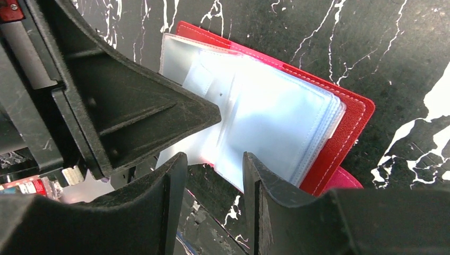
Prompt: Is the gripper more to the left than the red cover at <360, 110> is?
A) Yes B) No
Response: A) Yes

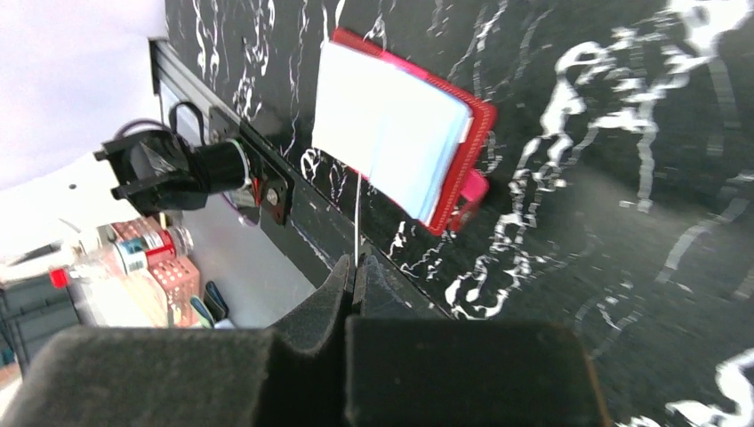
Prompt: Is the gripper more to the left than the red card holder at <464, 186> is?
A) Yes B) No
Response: A) Yes

